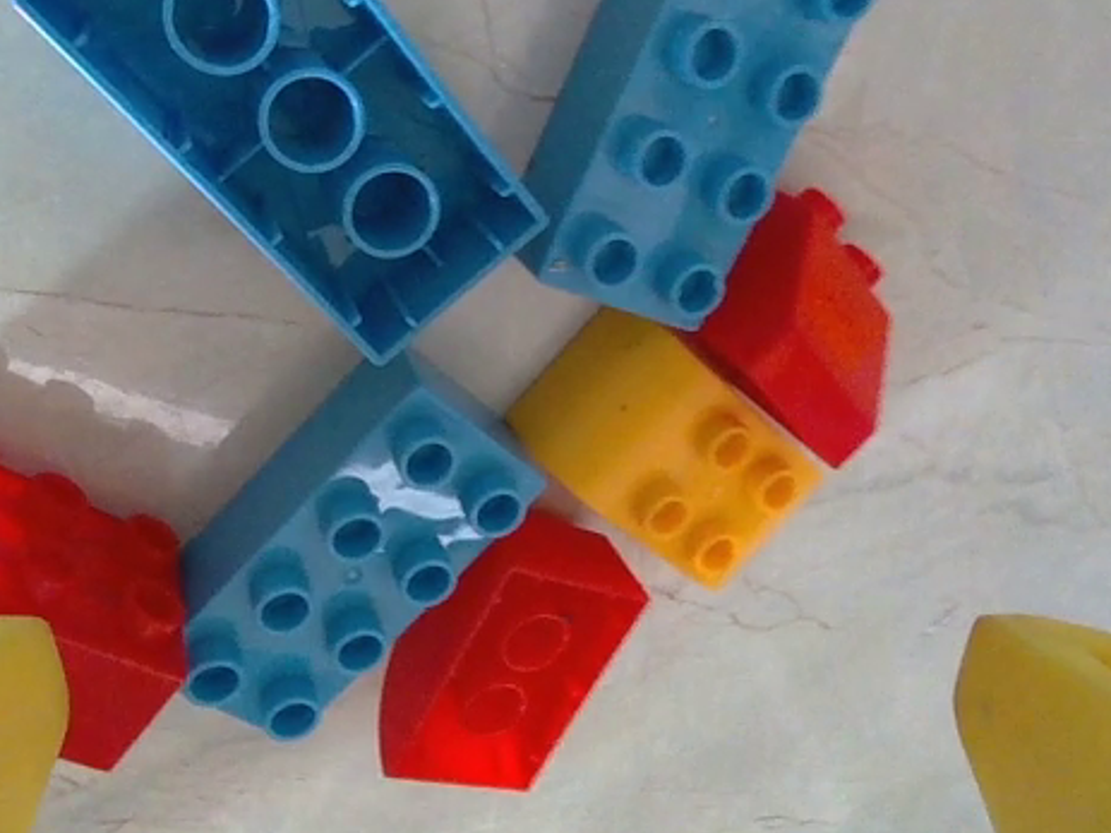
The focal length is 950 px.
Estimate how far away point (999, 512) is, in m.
0.235
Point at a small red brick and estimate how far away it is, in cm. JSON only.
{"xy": [517, 658], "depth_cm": 16.7}
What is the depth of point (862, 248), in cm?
18.4
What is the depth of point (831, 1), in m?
0.137
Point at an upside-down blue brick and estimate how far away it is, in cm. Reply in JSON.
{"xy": [281, 82], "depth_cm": 11.2}
